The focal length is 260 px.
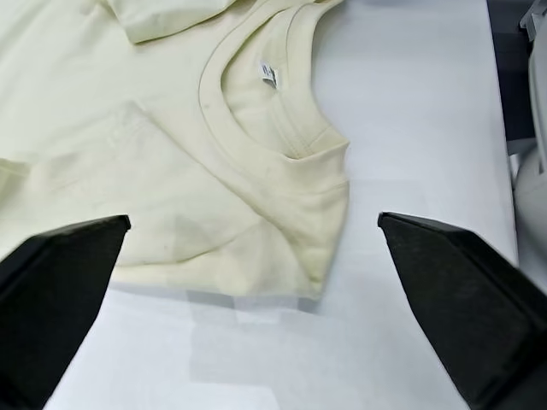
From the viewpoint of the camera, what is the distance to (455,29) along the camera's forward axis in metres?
0.195

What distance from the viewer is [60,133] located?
200 mm

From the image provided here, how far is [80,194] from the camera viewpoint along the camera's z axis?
7.17 inches

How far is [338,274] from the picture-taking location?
0.490 ft

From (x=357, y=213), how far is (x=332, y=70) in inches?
4.50

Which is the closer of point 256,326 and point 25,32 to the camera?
point 256,326

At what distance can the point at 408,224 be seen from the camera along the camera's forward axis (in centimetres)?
8.2

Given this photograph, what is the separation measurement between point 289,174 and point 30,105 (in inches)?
9.23

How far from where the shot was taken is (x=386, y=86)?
0.186m

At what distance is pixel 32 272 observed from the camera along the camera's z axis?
0.188 ft

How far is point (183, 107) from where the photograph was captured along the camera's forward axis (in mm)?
194

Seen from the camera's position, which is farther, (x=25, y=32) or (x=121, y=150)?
(x=25, y=32)

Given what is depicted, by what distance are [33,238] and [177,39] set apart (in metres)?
0.223

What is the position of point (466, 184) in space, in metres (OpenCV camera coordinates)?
(0.119, -0.020, 0.159)

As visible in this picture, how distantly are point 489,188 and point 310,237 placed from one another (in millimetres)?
113

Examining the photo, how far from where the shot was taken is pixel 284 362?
13.9cm

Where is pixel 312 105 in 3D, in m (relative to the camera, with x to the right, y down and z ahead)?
(0.027, -0.076, 0.176)

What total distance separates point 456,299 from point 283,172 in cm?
11.7

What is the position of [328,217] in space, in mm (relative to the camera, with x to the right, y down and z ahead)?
(34, 0, 154)

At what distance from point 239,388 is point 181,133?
16.5 cm
